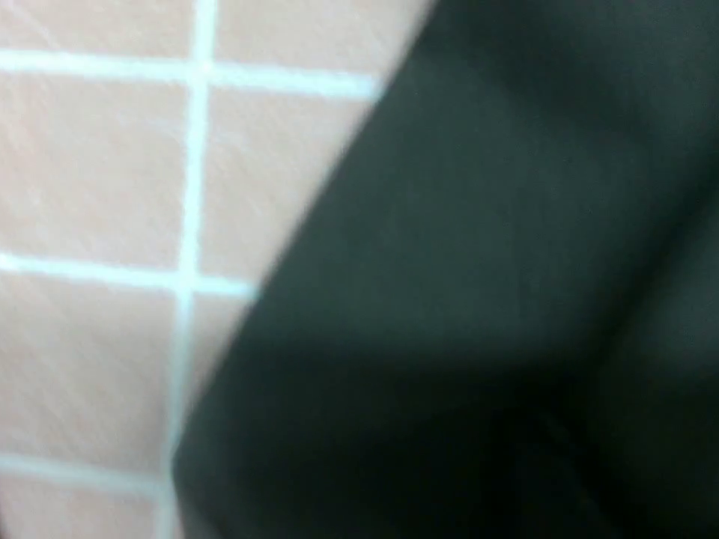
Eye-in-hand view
Judging by eye, pixel [695, 271] is 4.9 inches from the camera.
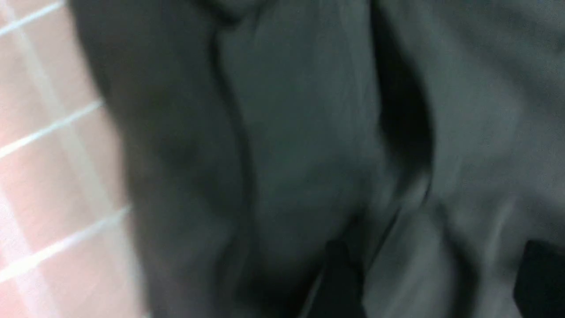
Judging by eye, pixel [50, 123] is 7.2 inches from the camera.
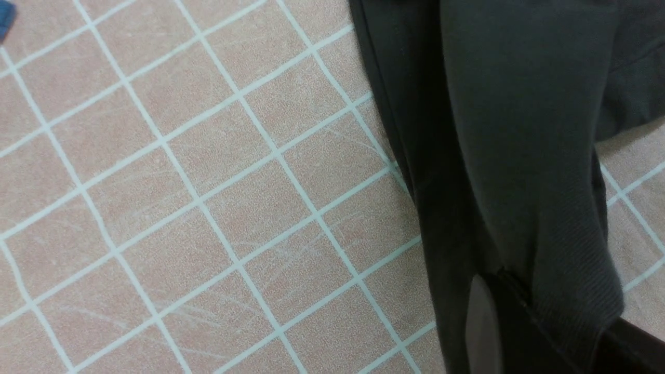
Judging by eye, pixel [474, 21] is 6.6 inches from the camera.
